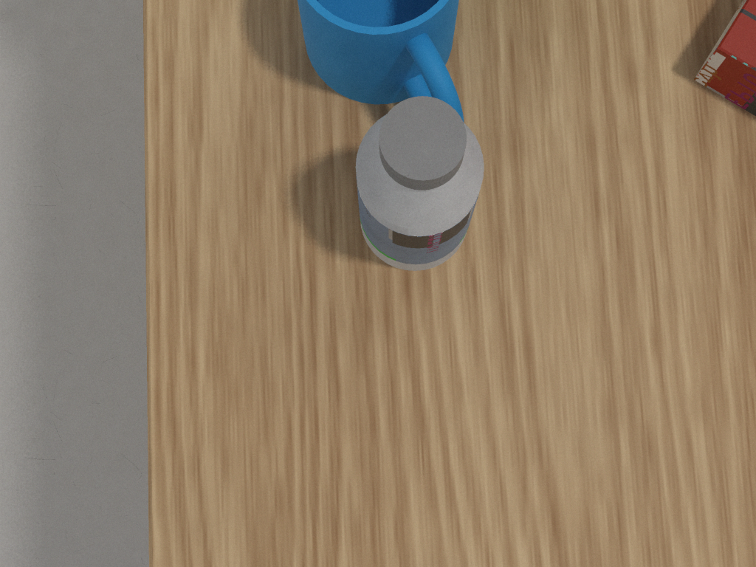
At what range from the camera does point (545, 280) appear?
0.51 meters

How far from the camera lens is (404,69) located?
0.49m

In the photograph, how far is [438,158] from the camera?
1.313ft

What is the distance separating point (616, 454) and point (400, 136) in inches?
7.16

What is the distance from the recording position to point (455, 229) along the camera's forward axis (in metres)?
0.46

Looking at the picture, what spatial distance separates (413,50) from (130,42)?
3.094 ft

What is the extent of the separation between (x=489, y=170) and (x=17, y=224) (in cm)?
89.7

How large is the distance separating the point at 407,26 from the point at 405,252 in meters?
0.09

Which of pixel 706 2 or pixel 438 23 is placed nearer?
pixel 438 23

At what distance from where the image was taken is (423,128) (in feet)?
1.32

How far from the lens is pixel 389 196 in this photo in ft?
1.39

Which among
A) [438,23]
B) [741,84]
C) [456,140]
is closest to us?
[456,140]

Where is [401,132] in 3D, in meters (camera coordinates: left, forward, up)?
(-0.008, 0.402, 0.052)

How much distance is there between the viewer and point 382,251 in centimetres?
49.4

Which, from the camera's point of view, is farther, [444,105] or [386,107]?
[386,107]

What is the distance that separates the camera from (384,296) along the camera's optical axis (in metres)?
0.51

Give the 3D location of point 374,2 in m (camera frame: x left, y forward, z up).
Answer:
(0.002, 0.530, 0.127)
